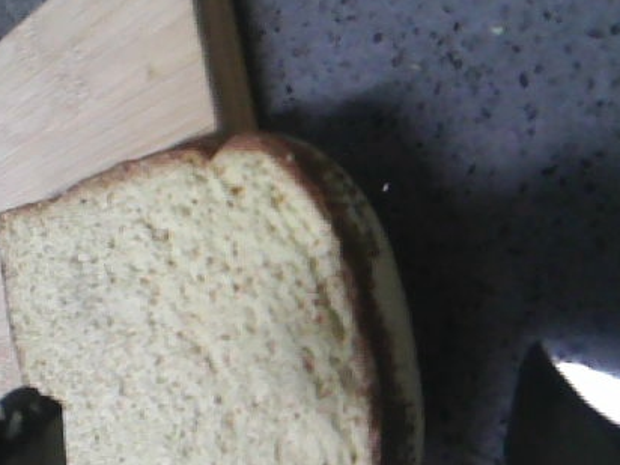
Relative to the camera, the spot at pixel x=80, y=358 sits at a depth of eight inches.
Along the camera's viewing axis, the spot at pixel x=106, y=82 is nine inches out.
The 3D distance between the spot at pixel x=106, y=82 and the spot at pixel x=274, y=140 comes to four inches.
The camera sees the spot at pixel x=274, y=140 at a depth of six inches.
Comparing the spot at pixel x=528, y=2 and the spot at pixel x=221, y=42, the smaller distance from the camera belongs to the spot at pixel x=528, y=2.
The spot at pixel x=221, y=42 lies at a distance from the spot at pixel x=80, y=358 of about four inches.
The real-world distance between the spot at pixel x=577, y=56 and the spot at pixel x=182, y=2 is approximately four inches.
